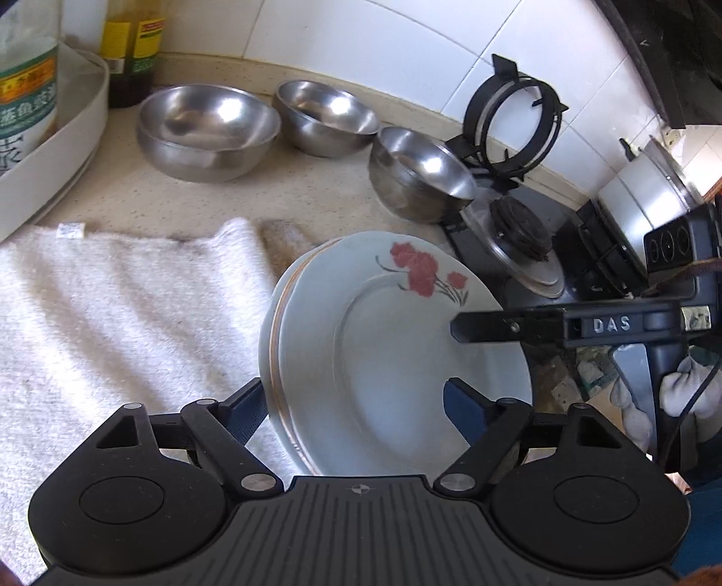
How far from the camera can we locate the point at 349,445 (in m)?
0.136

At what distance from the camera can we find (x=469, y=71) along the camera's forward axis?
424mm

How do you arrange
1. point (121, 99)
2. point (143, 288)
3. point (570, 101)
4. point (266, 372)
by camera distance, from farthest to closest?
point (570, 101), point (121, 99), point (143, 288), point (266, 372)

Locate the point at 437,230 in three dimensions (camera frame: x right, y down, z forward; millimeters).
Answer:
(81, -78, 342)

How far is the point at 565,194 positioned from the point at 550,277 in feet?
1.871

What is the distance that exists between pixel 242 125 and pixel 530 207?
0.506m

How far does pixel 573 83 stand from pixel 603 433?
0.716 m

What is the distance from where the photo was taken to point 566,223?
24.31 inches

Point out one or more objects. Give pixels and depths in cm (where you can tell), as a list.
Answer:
- white pot (641,189)
- speckled beige table (316,193): 29.3 cm
- black burner ring (519,130)
- white towel (113,325): 14.9 cm

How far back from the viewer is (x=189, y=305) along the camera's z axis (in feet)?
0.585

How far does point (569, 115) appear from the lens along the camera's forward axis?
1.786ft

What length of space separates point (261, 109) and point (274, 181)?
67mm

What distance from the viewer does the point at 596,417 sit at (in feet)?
0.252

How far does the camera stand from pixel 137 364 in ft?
0.480

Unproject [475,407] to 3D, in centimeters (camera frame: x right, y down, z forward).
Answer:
(4.0, 3.5, 10.9)

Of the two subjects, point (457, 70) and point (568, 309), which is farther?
point (457, 70)

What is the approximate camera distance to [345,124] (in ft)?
1.097

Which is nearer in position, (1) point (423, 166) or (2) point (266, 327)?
(2) point (266, 327)
